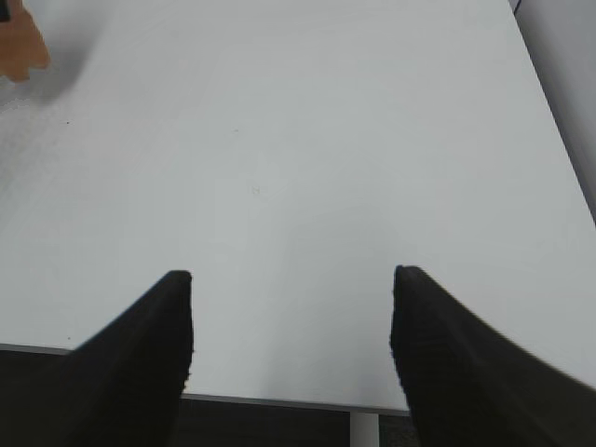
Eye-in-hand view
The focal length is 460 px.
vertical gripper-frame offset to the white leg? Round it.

Down 21 cm.

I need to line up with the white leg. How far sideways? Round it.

Right 5 cm.

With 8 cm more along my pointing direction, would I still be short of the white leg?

Yep.

